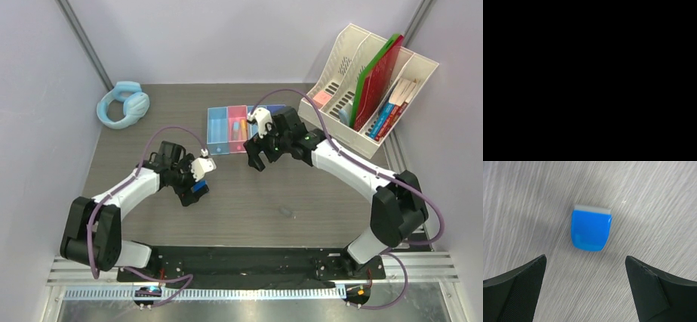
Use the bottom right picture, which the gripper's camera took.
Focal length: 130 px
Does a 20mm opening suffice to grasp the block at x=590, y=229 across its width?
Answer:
No
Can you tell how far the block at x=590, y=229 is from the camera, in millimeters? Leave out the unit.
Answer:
142
